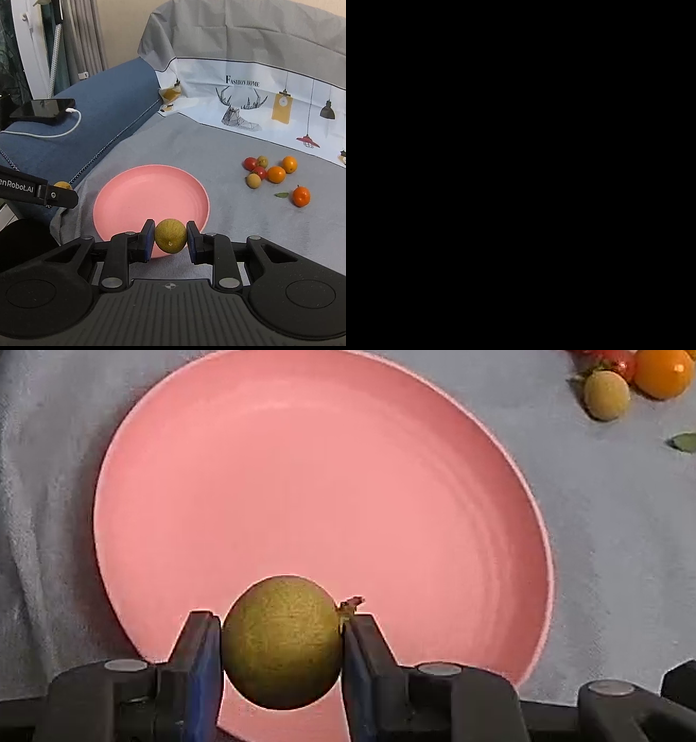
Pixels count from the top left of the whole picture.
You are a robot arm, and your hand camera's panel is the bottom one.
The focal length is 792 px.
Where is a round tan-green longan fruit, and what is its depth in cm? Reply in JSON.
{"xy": [285, 643], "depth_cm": 13.4}
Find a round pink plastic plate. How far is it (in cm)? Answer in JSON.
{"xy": [307, 464], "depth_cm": 35.7}
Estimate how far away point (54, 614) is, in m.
0.270
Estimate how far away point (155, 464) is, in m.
0.331
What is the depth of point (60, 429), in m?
0.314
